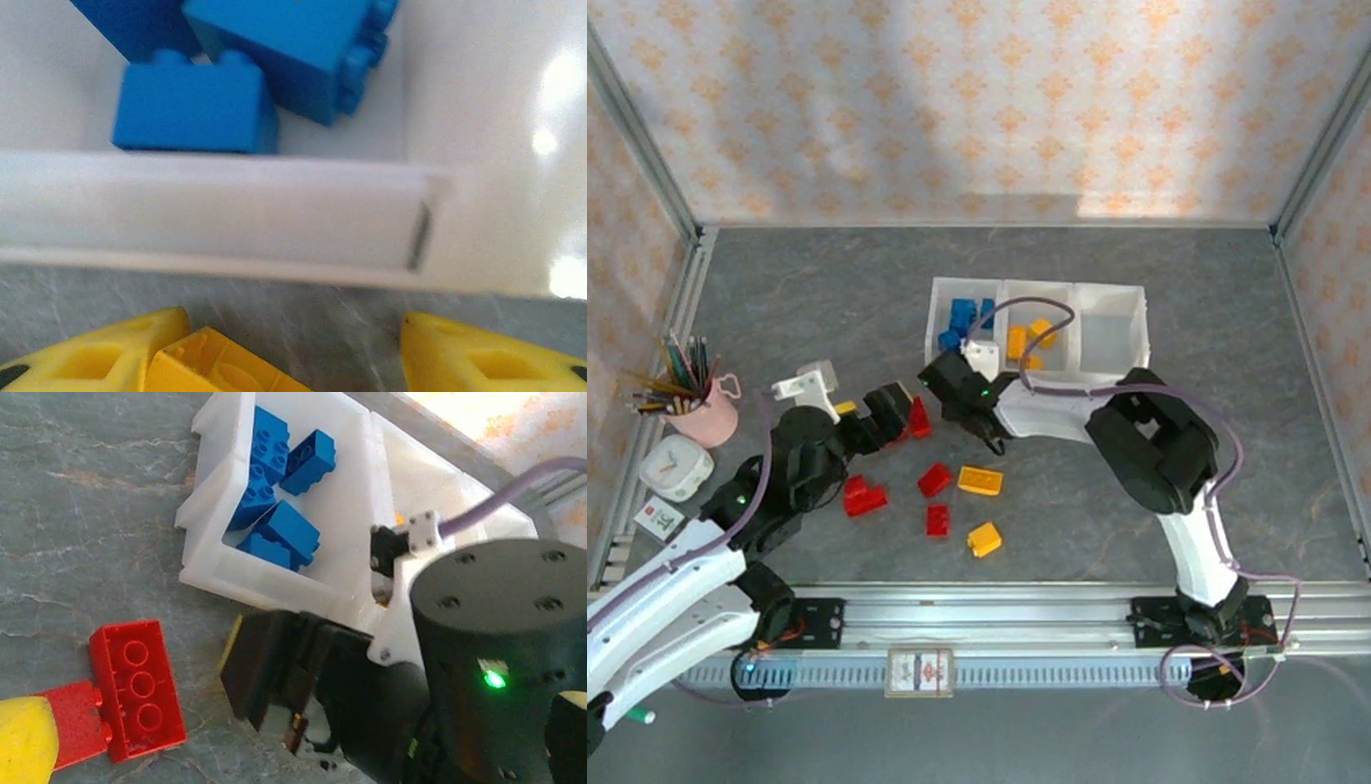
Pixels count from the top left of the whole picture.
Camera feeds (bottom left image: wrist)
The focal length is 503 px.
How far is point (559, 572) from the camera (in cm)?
14.7
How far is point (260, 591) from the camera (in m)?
0.302
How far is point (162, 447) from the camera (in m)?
0.359
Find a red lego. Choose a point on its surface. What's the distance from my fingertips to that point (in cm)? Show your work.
Where the fingertips would meet: at (297, 721), depth ≈ 9.4 cm
Red lego: at (139, 690), depth ≈ 25.0 cm
Forward = object depth - fingertip depth = 25.0 - 9.4 = 15.6 cm
Right of the fingertips ≈ -7.7 cm
Down from the fingertips ≈ 4.3 cm
Distance = sqrt(forward^2 + right^2 + down^2) = sqrt(15.6^2 + (-7.7)^2 + 4.3^2) = 17.9 cm
